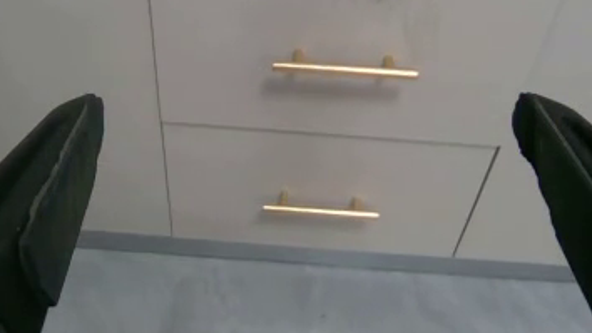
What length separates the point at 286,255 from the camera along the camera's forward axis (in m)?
0.834

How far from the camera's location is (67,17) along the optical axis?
1.793 ft

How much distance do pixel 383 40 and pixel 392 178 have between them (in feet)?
0.698

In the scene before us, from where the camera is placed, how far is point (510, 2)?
544mm

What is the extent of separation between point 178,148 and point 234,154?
72mm

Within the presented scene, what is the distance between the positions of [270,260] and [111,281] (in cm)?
23.0

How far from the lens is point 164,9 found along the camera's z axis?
541 millimetres

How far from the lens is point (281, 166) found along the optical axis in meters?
0.708

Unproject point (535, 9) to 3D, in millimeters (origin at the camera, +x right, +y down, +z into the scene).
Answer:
(241, -159, 549)

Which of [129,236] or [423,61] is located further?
[129,236]

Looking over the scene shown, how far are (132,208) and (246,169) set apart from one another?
0.184 m

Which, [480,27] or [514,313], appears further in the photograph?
[514,313]

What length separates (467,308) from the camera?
0.790 m

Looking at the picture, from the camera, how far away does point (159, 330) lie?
2.434 ft

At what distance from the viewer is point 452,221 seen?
79.1cm

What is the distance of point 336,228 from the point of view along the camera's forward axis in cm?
81.6

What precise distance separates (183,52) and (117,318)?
389mm

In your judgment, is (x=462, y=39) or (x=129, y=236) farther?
(x=129, y=236)

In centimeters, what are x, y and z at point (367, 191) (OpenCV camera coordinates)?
(9.4, 3.2, 74.2)

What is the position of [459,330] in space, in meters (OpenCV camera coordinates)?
(0.218, 0.219, 0.765)

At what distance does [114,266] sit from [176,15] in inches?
16.50
